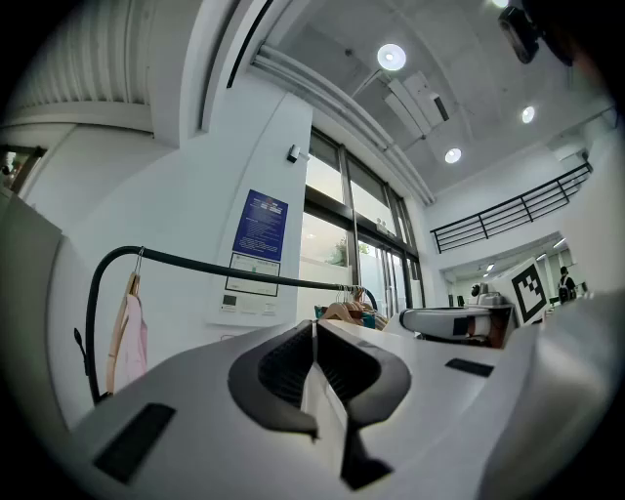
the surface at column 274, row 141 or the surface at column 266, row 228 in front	The surface at column 266, row 228.
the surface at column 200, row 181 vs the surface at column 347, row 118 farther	The surface at column 347, row 118.
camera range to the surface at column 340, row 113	2.3 meters.
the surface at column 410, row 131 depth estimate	2.8 meters.
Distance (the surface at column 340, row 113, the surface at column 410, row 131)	2.0 meters.
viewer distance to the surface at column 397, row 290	2.4 meters.
